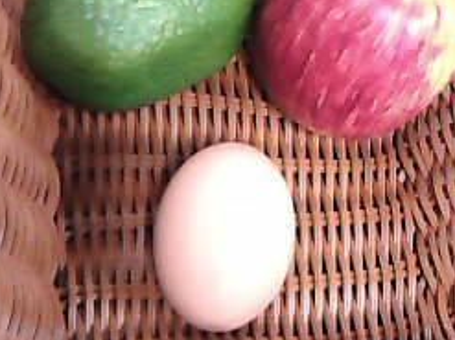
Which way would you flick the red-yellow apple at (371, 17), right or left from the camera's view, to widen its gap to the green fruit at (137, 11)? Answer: right
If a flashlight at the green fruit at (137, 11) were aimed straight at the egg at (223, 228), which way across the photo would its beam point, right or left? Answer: right
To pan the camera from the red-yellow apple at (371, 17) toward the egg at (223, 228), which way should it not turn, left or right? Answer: right
